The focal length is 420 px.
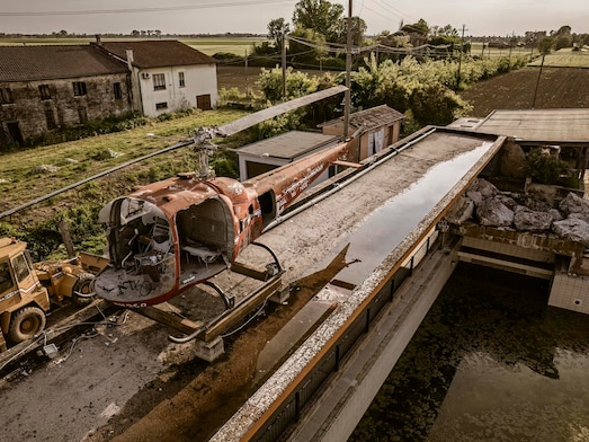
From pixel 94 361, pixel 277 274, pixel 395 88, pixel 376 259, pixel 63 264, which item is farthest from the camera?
pixel 395 88

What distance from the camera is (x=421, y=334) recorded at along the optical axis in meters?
14.3

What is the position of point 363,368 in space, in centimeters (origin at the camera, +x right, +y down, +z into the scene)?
(163, 348, 990)

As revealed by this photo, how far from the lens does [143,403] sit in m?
7.06

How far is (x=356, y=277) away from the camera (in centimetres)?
1125

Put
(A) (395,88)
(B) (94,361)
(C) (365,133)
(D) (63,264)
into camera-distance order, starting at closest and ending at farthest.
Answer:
1. (B) (94,361)
2. (D) (63,264)
3. (C) (365,133)
4. (A) (395,88)

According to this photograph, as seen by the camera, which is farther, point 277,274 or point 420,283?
point 420,283

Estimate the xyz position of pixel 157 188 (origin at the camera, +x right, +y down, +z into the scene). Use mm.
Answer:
(-2847, -665, 8909)

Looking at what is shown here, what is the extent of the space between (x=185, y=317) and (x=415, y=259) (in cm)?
766

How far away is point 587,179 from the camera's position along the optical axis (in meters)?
22.7

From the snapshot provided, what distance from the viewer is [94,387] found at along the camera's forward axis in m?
7.39

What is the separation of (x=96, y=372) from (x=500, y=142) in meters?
19.0

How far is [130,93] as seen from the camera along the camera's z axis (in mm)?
37513

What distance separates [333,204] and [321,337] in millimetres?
8368

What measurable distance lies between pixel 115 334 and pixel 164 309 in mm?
1052

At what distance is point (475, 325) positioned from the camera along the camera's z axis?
14851mm

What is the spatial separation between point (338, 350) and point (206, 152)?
5.16 m

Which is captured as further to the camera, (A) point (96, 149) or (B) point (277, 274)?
(A) point (96, 149)

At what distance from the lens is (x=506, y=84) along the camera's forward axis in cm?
6562

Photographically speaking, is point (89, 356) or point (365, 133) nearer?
point (89, 356)

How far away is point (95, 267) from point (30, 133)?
21.4 meters

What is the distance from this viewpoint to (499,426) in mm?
10786

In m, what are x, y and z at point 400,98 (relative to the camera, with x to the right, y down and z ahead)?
(8.93, -10.27, 35.33)
